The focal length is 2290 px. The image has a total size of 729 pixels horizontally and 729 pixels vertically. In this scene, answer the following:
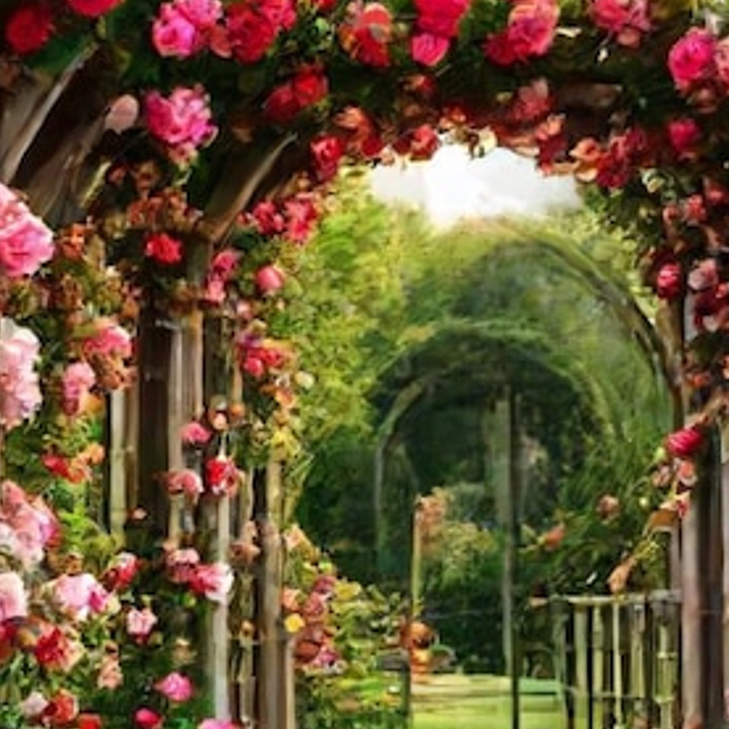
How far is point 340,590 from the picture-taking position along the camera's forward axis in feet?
47.6

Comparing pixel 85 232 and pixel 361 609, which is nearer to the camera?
pixel 85 232

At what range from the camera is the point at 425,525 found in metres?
20.5

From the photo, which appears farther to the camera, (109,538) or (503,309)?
(503,309)

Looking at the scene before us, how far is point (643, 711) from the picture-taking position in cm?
973

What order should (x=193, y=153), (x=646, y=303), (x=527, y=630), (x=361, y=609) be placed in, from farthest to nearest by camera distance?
(x=527, y=630)
(x=361, y=609)
(x=646, y=303)
(x=193, y=153)

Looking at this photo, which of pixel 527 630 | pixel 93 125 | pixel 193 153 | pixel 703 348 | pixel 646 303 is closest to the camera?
pixel 93 125

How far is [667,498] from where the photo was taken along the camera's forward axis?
29.0 feet

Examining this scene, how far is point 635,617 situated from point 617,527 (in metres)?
3.01

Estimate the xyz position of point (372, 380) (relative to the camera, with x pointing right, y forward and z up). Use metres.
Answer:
(0.05, 15.10, -0.10)

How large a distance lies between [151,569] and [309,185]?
146 cm

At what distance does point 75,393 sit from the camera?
18.2 ft

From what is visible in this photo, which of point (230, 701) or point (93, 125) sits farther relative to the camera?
point (230, 701)

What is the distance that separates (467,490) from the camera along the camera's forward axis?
66.6 ft

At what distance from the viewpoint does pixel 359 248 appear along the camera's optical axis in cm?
1434

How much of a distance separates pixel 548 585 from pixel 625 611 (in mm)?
3428

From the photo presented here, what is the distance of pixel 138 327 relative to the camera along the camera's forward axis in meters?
7.64

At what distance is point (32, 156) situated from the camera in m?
5.41

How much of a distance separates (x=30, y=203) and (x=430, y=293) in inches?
435

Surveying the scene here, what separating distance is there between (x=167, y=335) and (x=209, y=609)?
3.04 ft

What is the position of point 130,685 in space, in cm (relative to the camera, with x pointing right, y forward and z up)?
(-74, 728, -102)

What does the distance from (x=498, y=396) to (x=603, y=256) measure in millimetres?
6126

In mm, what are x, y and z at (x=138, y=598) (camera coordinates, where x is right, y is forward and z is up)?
(-727, 7369, -753)
